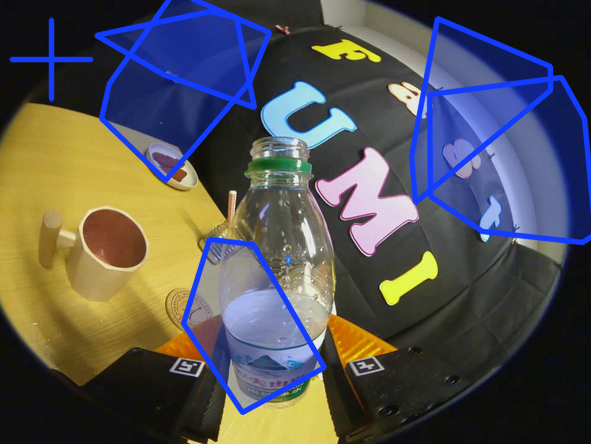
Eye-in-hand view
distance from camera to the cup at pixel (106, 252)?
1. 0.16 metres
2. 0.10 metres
1. 0.16 metres

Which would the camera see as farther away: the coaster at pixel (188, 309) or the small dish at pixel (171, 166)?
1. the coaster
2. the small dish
2. the small dish

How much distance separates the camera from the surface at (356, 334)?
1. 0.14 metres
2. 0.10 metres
2. 0.10 metres

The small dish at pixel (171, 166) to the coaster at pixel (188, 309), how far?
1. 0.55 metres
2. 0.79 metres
1. 0.55 metres

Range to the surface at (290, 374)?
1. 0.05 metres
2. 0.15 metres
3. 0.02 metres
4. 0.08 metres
4. 0.08 metres

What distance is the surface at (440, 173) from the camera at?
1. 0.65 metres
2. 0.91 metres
1. 0.65 metres

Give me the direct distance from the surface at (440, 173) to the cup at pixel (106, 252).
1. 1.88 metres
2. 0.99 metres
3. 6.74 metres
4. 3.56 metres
2. 0.99 metres

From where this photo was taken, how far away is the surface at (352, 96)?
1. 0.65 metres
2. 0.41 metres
1. 0.65 metres

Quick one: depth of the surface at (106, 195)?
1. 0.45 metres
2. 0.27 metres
2. 0.27 metres

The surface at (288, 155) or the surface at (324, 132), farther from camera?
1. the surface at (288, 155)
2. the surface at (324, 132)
2. the surface at (324, 132)

